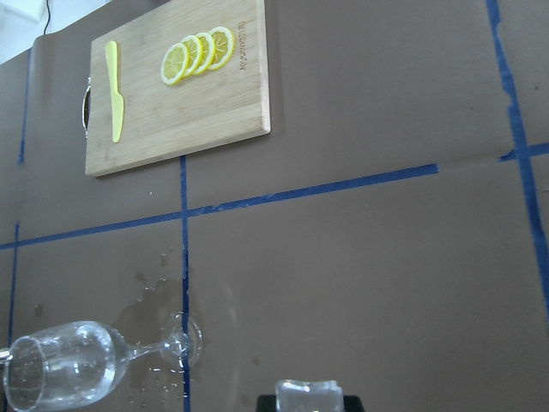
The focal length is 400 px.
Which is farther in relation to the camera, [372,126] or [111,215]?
[111,215]

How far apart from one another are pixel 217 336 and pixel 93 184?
1.099ft

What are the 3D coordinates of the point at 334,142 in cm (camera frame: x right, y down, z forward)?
(6.6, -7.1, 44.8)

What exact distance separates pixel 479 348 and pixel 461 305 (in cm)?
3.9

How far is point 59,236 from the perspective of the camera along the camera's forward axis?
2.184 ft

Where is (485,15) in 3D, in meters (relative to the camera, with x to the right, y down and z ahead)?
(0.207, -0.186, 0.390)

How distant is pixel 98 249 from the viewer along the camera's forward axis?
0.612 m

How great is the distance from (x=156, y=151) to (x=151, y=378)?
30.6cm

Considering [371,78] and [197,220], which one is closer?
[371,78]

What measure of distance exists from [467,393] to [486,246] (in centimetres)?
13.1

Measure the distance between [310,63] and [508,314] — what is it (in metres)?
0.339

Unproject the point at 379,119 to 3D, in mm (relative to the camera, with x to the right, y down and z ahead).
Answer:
(112, -91, 426)

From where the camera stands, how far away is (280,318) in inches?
17.57

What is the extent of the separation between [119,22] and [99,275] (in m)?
0.420

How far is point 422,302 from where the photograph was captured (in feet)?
1.242

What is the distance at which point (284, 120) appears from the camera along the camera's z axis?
485mm

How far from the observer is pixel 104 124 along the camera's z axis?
0.625 meters

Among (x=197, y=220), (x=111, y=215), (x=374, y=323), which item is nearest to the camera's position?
(x=374, y=323)

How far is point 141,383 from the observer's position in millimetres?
528

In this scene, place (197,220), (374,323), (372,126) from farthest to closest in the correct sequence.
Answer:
(197,220), (372,126), (374,323)

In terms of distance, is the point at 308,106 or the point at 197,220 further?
the point at 197,220

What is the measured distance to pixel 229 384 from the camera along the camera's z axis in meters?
0.464

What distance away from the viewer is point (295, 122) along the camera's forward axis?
0.477 meters
